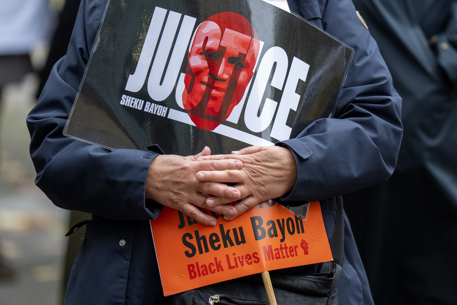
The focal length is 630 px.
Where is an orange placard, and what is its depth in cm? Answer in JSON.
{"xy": [235, 245], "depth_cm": 105.0}
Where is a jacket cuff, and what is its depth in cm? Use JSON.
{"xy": [150, 202], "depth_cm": 108.4}
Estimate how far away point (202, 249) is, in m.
1.052
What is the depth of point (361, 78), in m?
1.176
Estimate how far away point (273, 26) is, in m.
1.090
